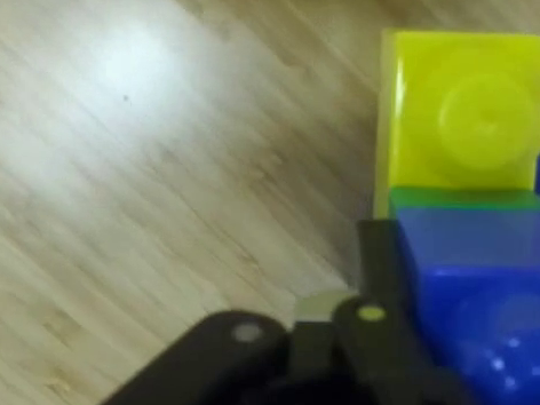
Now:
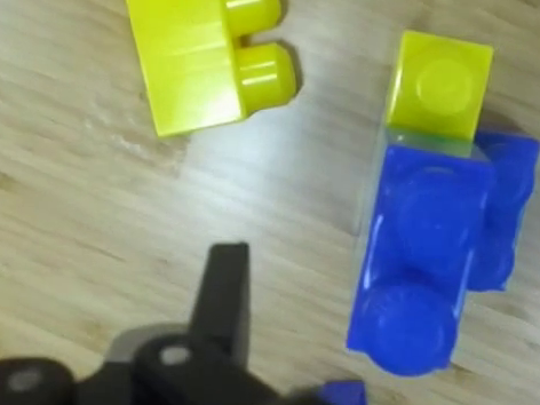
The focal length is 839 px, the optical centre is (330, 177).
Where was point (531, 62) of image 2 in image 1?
out of view
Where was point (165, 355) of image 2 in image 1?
on the gripper
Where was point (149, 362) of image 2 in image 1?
on the gripper
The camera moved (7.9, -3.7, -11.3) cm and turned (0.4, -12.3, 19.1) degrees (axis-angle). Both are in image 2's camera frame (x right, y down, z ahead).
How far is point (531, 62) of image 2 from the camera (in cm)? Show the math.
Match in image 1: out of view, so can't triangulate
Estimated depth: about 35.7 cm
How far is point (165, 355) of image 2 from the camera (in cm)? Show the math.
Match in image 1: it moves with the camera, so can't triangulate
Estimated depth: about 11.3 cm
